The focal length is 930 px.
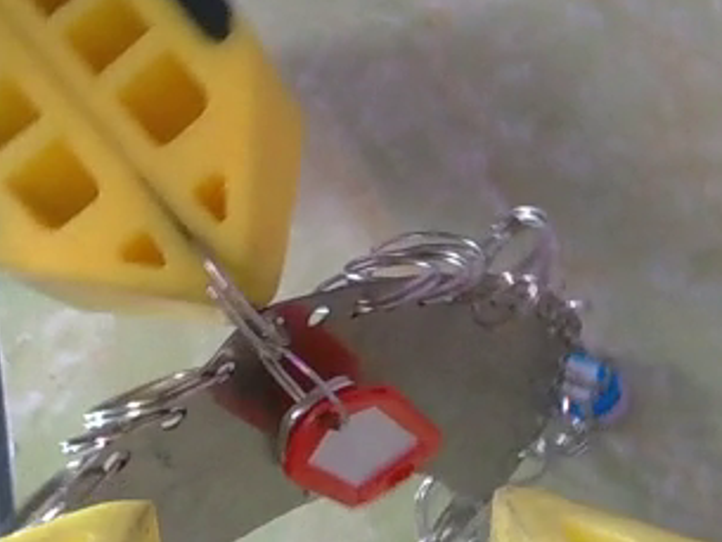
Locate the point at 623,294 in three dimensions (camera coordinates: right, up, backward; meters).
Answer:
(0.085, -0.007, -0.306)

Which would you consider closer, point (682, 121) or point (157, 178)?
point (157, 178)

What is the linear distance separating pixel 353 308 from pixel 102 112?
0.154 feet

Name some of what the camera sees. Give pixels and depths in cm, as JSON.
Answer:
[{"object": "red tag", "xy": [353, 443], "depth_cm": 14.4}]

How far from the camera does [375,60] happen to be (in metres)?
0.384

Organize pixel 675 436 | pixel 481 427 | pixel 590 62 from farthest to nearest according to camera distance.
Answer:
1. pixel 590 62
2. pixel 675 436
3. pixel 481 427

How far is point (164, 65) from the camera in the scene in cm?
12.3

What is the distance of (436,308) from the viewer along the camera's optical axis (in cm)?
15.0

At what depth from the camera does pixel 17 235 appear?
12.1 cm

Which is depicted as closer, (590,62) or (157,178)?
(157,178)

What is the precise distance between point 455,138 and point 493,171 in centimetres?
2.2

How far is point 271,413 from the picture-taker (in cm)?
13.9

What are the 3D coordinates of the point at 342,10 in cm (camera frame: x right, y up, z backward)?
(-0.9, 11.7, -40.4)

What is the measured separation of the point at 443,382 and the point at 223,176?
0.059m

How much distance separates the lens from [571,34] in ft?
1.211

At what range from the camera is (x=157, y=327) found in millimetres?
336

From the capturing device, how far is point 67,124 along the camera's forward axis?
121 millimetres

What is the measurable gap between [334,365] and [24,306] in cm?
24.7
